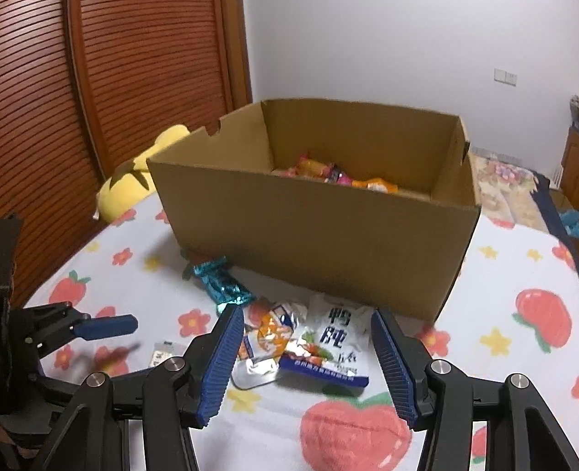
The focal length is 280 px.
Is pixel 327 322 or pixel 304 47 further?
pixel 304 47

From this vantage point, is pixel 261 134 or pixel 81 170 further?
pixel 81 170

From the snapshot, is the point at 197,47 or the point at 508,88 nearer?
the point at 197,47

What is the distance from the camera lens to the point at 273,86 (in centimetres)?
209.1

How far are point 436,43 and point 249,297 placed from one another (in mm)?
1976

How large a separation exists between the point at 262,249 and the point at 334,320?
0.092 metres

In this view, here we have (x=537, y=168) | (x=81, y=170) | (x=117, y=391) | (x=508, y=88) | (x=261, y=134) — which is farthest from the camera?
(x=537, y=168)

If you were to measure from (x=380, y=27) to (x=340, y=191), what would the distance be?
77.06 inches

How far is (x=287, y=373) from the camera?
202mm

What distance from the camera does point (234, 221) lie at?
25.0 centimetres

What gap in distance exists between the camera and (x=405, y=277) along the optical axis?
0.651 feet

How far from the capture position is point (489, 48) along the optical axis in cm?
117.2

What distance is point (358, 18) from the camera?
1469 mm

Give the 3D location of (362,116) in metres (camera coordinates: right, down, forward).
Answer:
(0.100, -0.167, 0.360)

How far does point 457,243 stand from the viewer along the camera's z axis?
0.518 ft

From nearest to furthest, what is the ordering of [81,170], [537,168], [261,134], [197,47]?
[261,134] → [81,170] → [197,47] → [537,168]

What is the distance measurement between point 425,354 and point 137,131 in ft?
3.413

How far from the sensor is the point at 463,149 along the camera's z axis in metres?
0.228

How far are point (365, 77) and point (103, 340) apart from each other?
207.4 centimetres

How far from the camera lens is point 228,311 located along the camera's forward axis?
11.1 cm

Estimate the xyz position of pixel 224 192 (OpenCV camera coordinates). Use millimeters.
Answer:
(-54, -36, 230)

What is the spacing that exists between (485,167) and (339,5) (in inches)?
57.89

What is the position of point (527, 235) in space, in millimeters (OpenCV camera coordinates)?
(318, -1, 278)
